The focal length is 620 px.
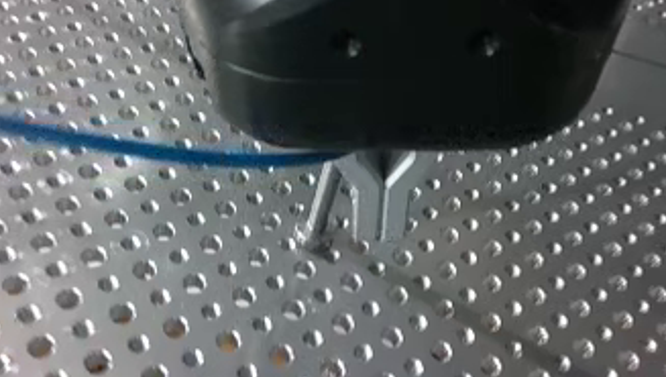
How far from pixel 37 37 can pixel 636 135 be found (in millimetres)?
337

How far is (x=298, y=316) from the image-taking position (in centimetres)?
24.8

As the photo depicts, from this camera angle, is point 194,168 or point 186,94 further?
point 186,94

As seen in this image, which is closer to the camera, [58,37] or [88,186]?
[88,186]

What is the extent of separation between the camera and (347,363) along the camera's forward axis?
23.5cm

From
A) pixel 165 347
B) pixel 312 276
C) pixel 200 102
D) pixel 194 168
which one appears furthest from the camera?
pixel 200 102

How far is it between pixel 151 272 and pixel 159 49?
0.14 metres

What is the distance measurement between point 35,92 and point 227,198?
10.8cm

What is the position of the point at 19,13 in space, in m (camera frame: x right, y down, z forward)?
(-0.166, -0.093, 0.329)

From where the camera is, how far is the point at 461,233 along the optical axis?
0.947ft

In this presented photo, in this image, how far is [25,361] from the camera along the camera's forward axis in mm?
211

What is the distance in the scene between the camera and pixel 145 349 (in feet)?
0.73

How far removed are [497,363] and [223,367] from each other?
108mm

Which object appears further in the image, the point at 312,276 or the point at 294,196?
the point at 294,196

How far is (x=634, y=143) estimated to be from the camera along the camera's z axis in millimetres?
361

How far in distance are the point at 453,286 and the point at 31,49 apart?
9.33 inches

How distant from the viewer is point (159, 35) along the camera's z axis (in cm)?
33.9

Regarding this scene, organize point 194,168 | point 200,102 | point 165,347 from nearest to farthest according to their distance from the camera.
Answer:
point 165,347 → point 194,168 → point 200,102

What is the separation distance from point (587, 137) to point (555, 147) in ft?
0.09

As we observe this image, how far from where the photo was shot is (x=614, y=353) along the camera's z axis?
26.3 centimetres

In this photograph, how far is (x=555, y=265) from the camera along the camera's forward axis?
28.8 cm

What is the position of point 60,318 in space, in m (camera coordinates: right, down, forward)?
(-0.098, 0.047, 0.224)

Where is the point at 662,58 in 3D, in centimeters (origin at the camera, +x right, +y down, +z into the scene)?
(22.9, -9.0, 43.2)
